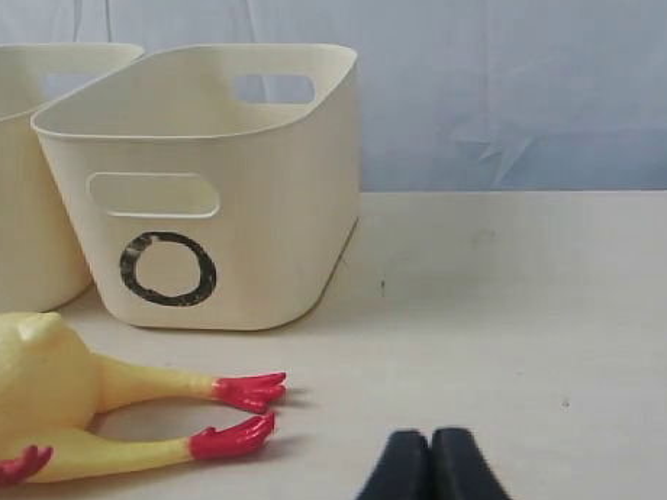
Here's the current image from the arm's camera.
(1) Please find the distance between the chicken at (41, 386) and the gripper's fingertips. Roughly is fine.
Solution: 12 inches.
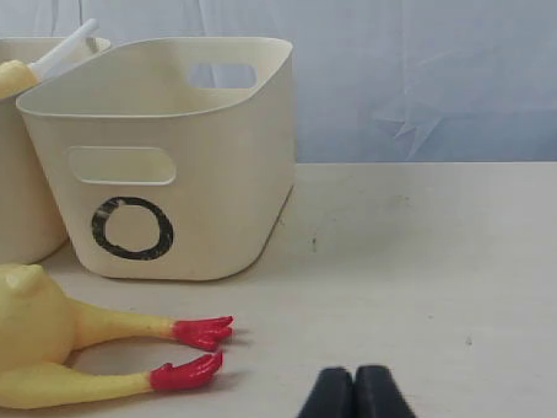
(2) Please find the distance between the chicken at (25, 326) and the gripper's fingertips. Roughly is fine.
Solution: 12 inches.
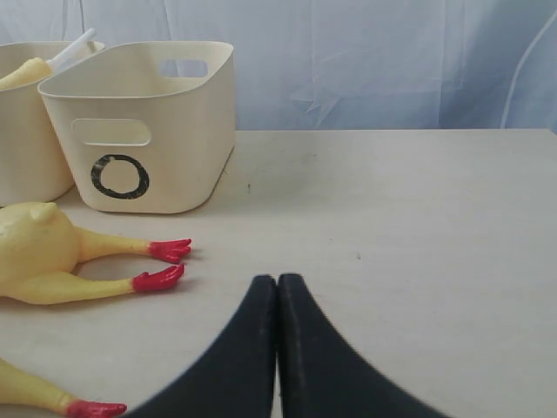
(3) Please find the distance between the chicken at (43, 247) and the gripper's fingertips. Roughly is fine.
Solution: 12 inches.
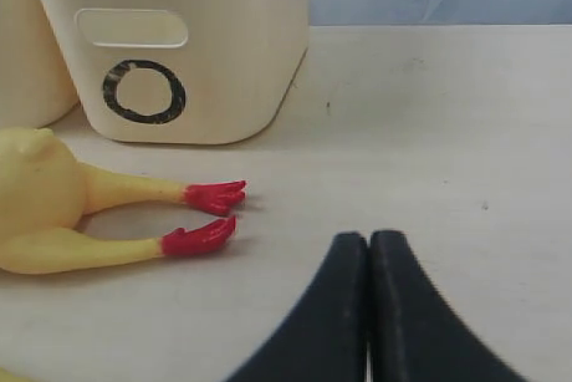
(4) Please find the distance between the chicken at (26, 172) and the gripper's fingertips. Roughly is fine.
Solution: 12 inches.
